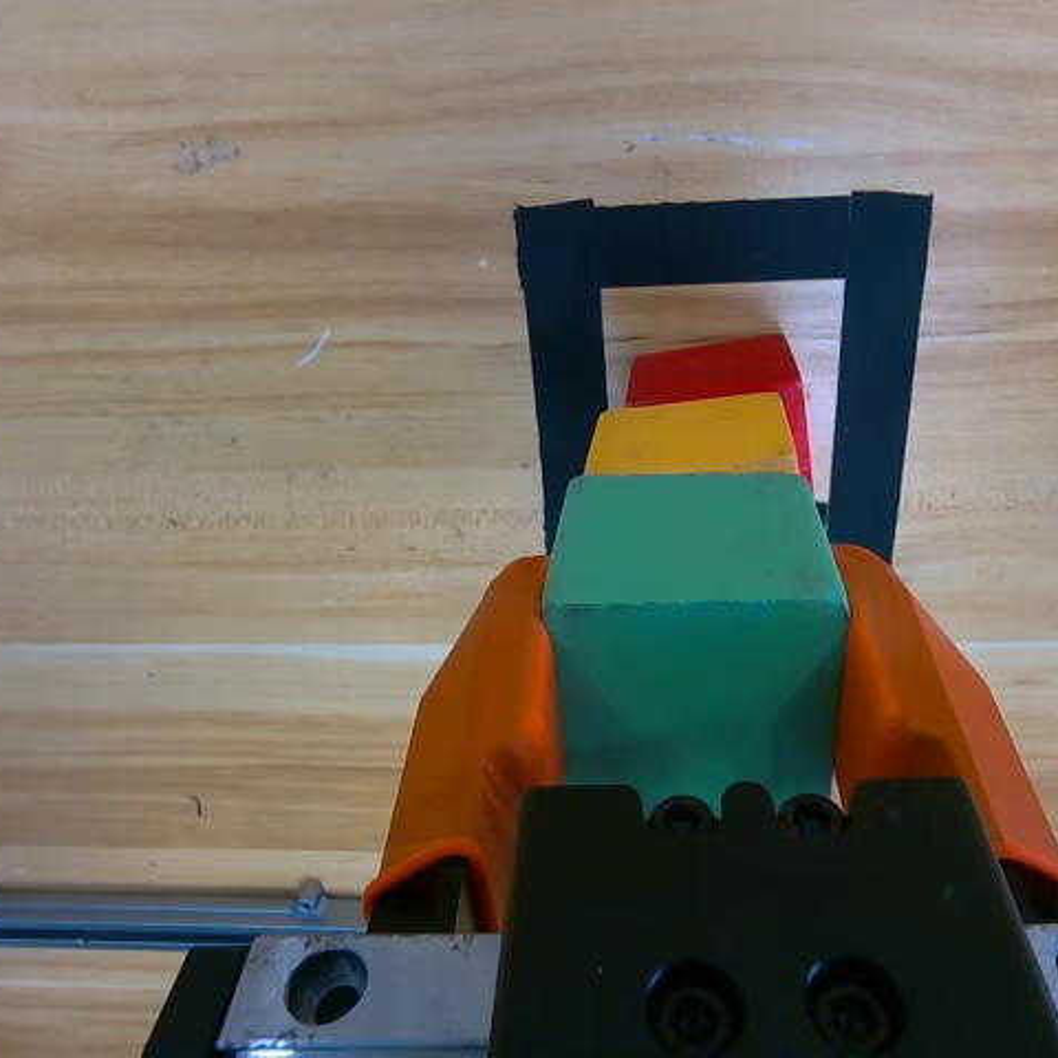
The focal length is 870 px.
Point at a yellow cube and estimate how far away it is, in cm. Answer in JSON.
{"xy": [686, 439], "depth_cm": 17.2}
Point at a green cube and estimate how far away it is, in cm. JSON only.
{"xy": [691, 618], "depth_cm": 11.3}
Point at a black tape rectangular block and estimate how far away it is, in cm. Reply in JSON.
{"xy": [880, 331], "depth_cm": 22.5}
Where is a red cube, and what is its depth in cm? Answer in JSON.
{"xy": [717, 371], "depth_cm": 21.2}
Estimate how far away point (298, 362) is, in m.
0.236
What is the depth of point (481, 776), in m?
0.093
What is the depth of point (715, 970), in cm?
6.4
